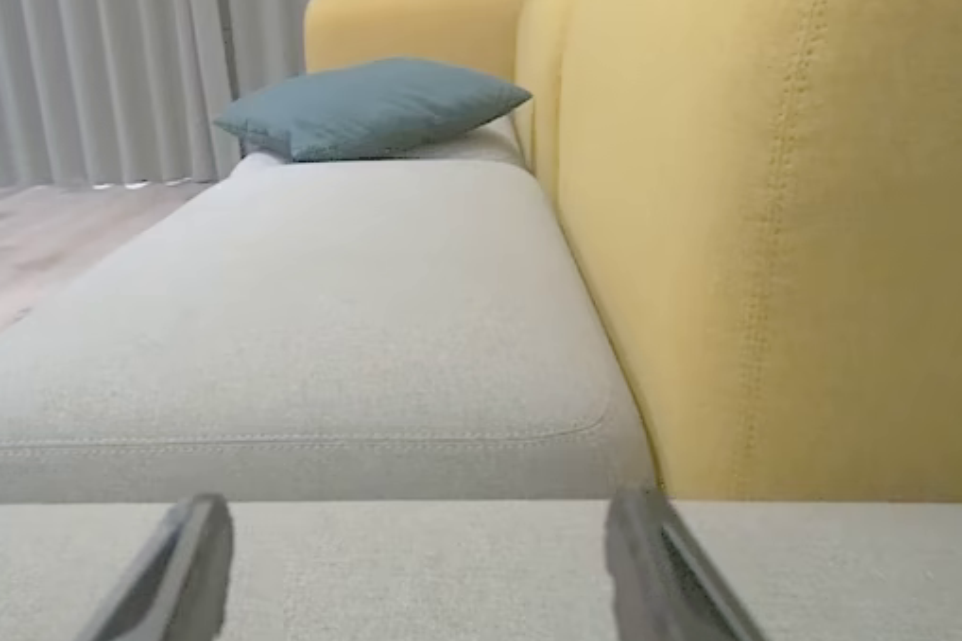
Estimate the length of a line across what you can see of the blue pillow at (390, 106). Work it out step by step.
Real size ~ 52.6 cm
Endpoints: (238, 136), (512, 84)
Size in pixels = sqrt((512 - 238)**2 + (136 - 84)**2) = 279 px
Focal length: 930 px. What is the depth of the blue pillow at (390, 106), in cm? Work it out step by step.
Distance = focal length * real size / size in pixels = 930 * 52.6 / 279 = 175.3 cm
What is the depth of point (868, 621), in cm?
33.5
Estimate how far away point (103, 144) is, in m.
3.728
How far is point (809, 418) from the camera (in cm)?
52.8
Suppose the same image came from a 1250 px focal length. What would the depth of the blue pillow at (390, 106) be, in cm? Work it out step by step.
Distance = focal length * real size / size in pixels = 1250 * 52.6 / 279 = 235.7 cm
